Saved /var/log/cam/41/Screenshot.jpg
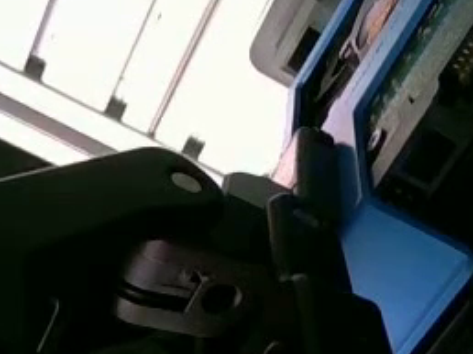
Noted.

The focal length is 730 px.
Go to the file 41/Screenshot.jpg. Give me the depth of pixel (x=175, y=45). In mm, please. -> 338 mm
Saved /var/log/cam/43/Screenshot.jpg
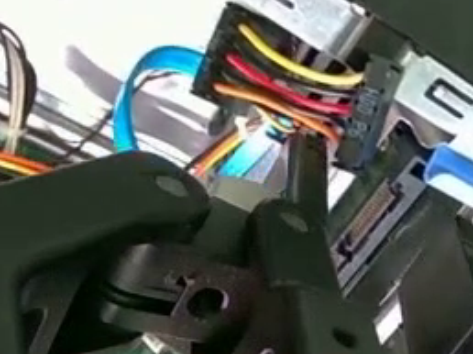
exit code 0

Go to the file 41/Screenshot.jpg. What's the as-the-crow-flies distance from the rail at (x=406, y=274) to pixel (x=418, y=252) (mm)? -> 5 mm
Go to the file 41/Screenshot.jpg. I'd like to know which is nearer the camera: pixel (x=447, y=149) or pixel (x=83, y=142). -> Pixel (x=447, y=149)
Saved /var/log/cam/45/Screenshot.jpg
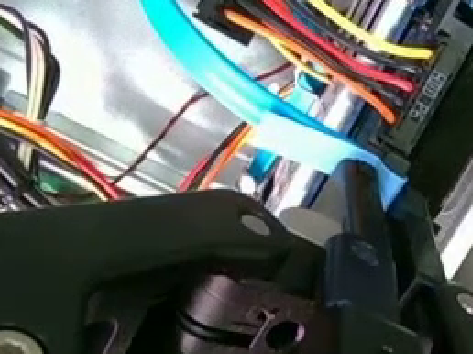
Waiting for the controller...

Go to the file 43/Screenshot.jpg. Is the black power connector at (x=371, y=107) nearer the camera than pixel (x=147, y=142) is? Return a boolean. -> True
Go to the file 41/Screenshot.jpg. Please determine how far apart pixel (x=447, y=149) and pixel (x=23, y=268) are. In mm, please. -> 79 mm
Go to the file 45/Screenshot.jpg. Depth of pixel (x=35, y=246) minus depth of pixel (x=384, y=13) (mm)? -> -75 mm
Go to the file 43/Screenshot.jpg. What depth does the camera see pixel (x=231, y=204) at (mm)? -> 125 mm
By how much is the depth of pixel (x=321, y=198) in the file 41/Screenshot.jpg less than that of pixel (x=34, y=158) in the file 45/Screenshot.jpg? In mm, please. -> 123 mm
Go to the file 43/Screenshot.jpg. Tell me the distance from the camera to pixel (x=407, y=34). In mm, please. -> 150 mm
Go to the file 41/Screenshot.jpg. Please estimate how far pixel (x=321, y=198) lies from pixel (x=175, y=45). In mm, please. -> 216 mm
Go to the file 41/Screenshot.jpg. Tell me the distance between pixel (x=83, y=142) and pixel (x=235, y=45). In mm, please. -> 90 mm
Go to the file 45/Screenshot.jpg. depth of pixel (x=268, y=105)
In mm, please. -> 161 mm
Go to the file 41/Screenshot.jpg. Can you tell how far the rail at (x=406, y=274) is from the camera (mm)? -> 131 mm
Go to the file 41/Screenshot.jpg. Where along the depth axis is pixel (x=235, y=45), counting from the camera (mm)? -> 334 mm
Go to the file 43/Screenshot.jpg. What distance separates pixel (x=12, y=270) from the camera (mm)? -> 82 mm
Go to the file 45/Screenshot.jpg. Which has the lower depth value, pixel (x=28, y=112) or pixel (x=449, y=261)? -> Pixel (x=449, y=261)
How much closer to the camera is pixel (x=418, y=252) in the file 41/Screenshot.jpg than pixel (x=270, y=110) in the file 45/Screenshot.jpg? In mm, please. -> 32 mm
